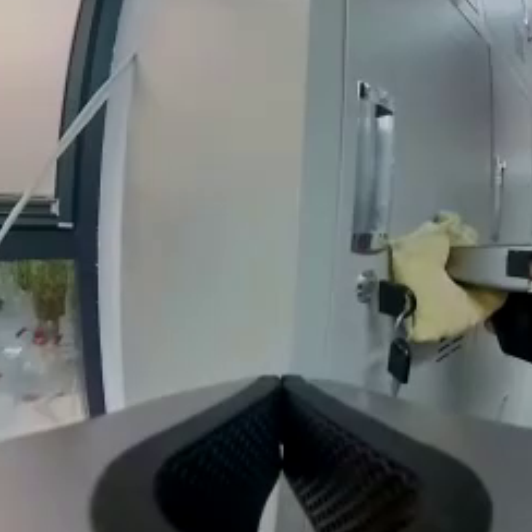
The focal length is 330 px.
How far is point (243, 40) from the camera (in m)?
0.217
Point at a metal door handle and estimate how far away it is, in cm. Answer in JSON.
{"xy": [376, 103], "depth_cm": 20.6}
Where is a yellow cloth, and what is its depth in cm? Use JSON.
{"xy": [448, 310], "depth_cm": 21.3}
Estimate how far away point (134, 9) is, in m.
0.598
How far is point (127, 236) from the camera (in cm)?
45.7
